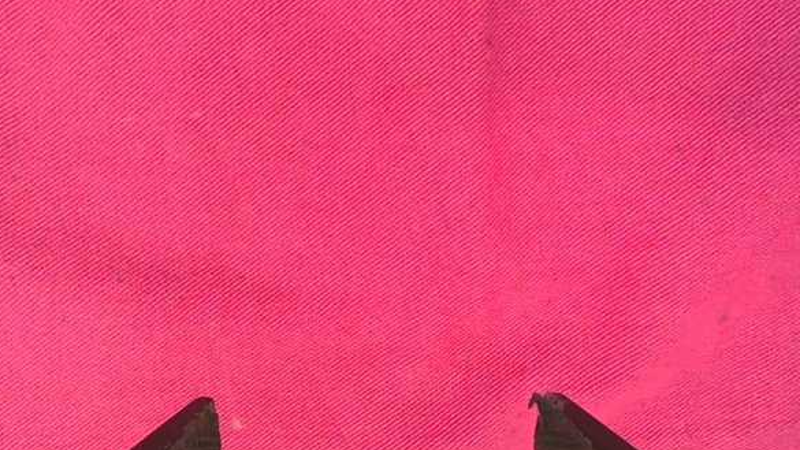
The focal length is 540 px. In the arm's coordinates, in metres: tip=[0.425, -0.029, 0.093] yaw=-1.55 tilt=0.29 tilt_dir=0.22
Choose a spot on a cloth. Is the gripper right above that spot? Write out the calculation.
Cloth: pixel (367, 173)
Spot straight below the gripper: (390, 288)
Error right in the image ≈ -0.008 m
Error up in the image ≈ 0.039 m
Image right, in the arm's axes = (cos(yaw), sin(yaw)) = (cos(-1.55), sin(-1.55)) = (0.021, -1.000)
Image up, in the arm's axes = (-sin(yaw), cos(yaw)) = (1.000, 0.021)
Move = error right × image right + error up × image up = -0.008 × (0.021, -1.000) + 0.039 × (1.000, 0.021) = (0.039, 0.009) m
Target = tip + move = (0.425, -0.029) + (0.039, 0.009) = (0.464, -0.020) m
Length of the move = √(0.039² + 0.009²) = 0.040 m
Lined up (within 0.02 m)? 0.040 ≥ 0.02, so no
